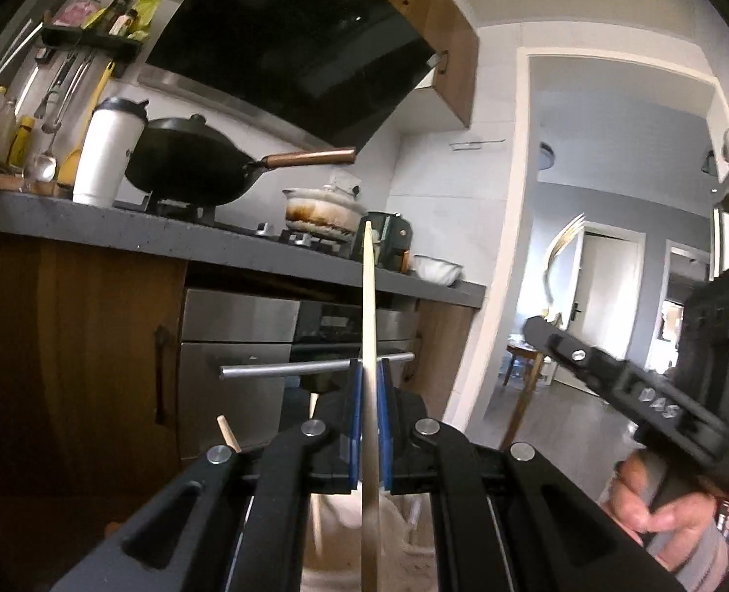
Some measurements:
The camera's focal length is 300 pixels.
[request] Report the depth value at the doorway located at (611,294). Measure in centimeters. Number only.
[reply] 283.2
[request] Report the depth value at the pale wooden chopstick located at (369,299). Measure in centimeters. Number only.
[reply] 15.9
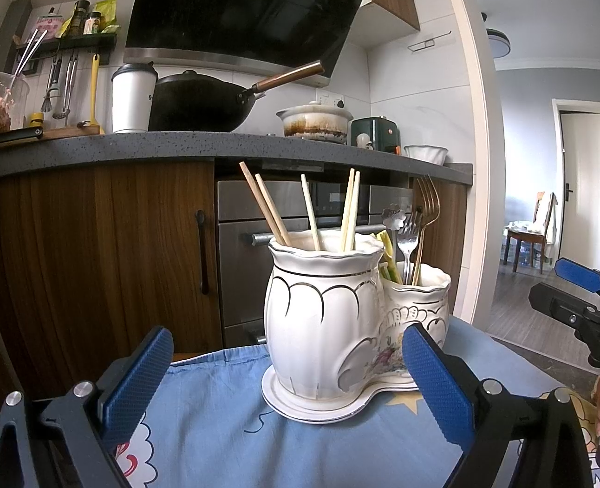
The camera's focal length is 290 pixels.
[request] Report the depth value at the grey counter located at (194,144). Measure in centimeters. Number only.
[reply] 43.4
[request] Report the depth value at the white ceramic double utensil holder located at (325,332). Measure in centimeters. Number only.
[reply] 18.1
